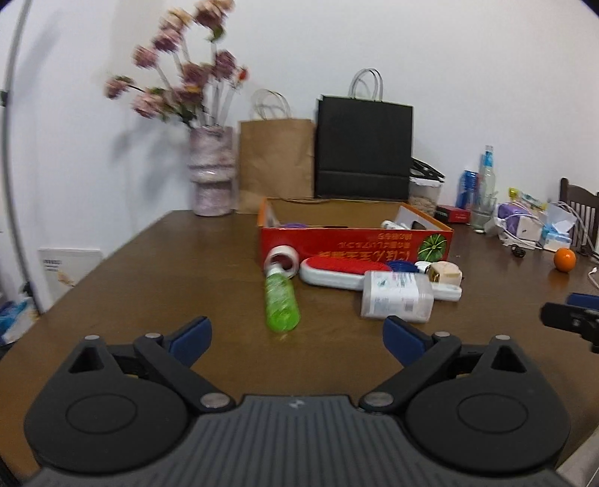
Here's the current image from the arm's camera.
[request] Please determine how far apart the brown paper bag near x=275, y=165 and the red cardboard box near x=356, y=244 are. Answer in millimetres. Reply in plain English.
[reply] The segment joining the brown paper bag near x=275, y=165 and the red cardboard box near x=356, y=244 has a length of 400 millimetres.
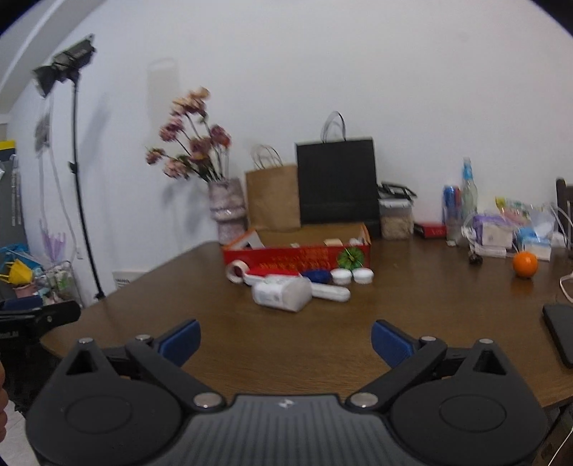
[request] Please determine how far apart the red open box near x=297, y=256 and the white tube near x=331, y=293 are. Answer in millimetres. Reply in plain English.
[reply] The segment joining the red open box near x=297, y=256 and the white tube near x=331, y=293 has a length of 139 millimetres.
